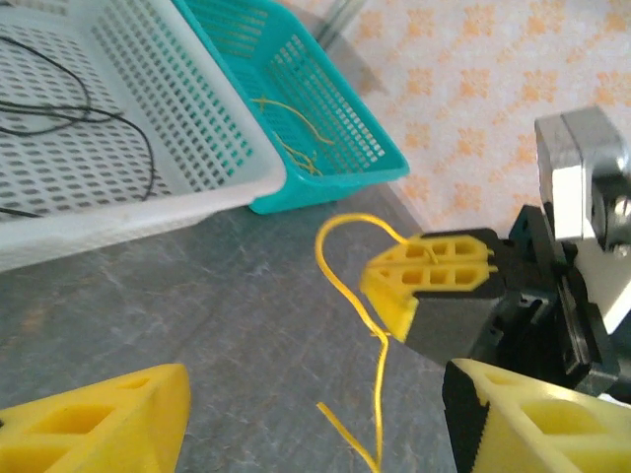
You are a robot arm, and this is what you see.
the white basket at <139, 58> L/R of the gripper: left
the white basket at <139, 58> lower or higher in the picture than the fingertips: higher
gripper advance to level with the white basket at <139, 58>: 374 mm
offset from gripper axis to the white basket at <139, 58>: 187 mm to the left and 65 mm up
